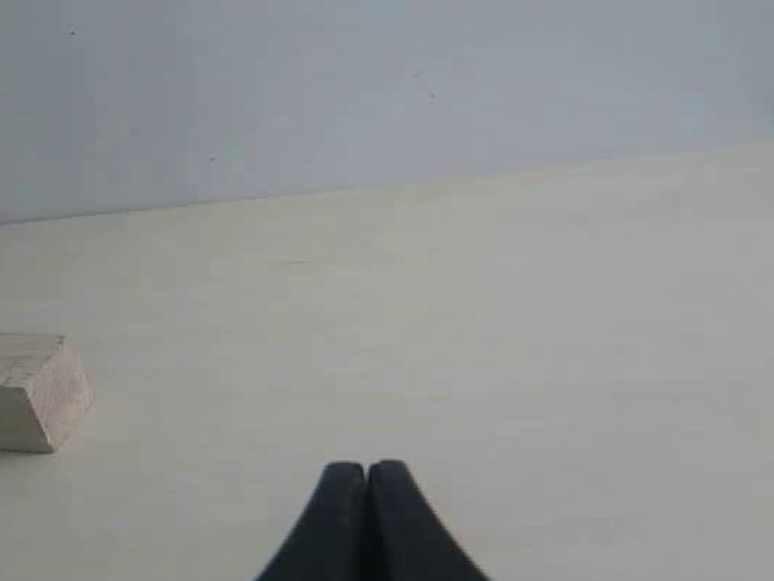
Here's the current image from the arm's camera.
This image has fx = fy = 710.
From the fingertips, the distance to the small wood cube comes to 31.7 cm.
